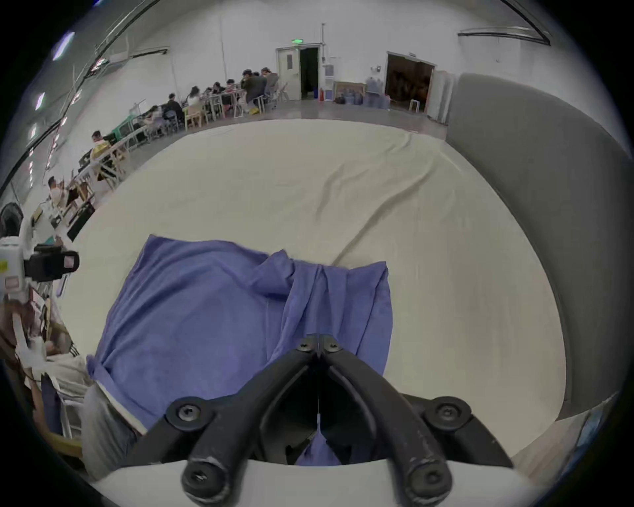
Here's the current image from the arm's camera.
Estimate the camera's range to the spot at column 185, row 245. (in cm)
33.1 centimeters
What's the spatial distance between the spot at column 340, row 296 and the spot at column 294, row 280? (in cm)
6.9 centimeters
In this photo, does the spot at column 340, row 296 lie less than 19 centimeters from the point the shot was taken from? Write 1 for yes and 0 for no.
0
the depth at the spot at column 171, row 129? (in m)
3.867 meters
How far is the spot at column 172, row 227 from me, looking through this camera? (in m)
0.375 meters
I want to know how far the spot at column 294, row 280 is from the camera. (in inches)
10.5 inches
